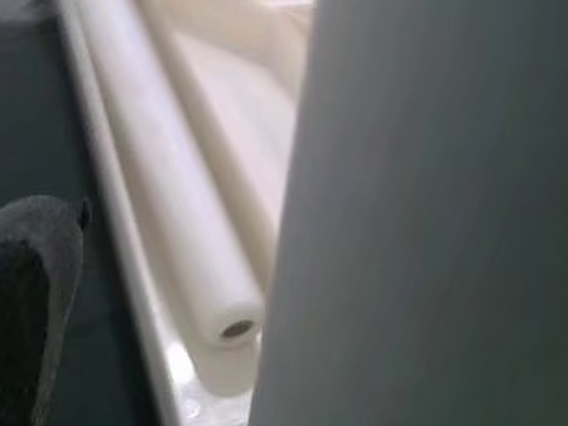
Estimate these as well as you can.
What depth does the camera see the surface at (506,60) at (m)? 0.043 metres or so.
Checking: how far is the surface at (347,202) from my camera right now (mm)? It's about 57 millimetres away.
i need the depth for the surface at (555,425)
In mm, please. It's 60 millimetres away.
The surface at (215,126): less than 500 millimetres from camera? yes
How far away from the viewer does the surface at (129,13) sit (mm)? It's 354 millimetres away.
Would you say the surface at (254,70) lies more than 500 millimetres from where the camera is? no
